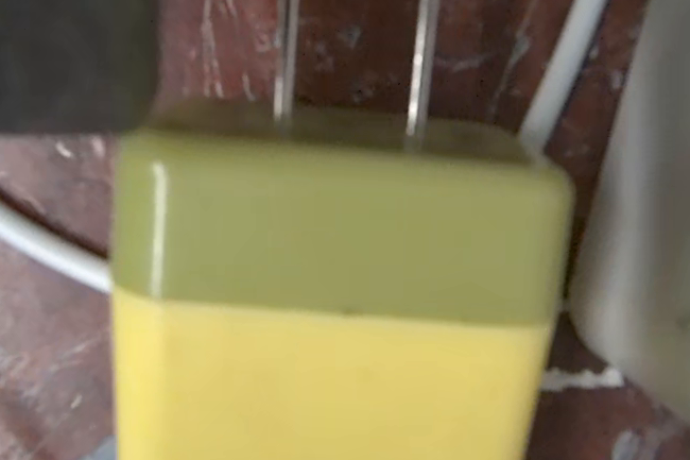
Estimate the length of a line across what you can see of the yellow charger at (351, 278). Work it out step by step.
True span ≈ 4.0 cm
Opposite edges: (111, 265), (560, 290)
Span in the image = √((560 − 111)² + (290 − 265)²) = 450 px
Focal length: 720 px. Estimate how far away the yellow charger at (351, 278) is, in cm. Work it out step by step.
Distance from the camera = focal length × true span ÷ span in the image = 720 × 4.0 ÷ 450 = 6.4 cm
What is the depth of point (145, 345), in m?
0.063
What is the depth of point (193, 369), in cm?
6.4
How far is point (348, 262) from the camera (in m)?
0.062
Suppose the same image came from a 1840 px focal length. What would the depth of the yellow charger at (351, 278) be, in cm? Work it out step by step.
Distance from the camera = focal length × true span ÷ span in the image = 1840 × 4.0 ÷ 450 = 16.4 cm
